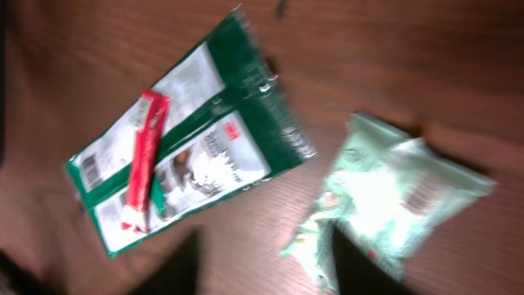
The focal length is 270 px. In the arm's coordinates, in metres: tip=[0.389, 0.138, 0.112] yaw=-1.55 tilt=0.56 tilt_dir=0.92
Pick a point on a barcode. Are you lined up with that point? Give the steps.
Barcode: pixel (90, 167)
Going straight down, the gripper lands at: (328, 180)
Error right in the image ≈ -0.291 m
Error up in the image ≈ -0.015 m (measured in the arm's xy plane; from this camera angle, the point appears above the landing spot)
Image right, in the arm's axes = (cos(yaw), sin(yaw)) = (cos(-1.55), sin(-1.55)) = (0.021, -1.000)
Image up, in the arm's axes = (-sin(yaw), cos(yaw)) = (1.000, 0.021)
Move = error right * image right + error up * image up = -0.291 * (0.021, -1.000) + (-0.015) * (1.000, 0.021) = (-0.021, 0.291) m
New position = tip + move = (0.389, 0.138) + (-0.021, 0.291) = (0.368, 0.429) m
Distance to move = sqrt((-0.021)^2 + 0.291^2) = 0.292 m
Lined up (within 0.02 m)? 0.292 >= 0.02, so no
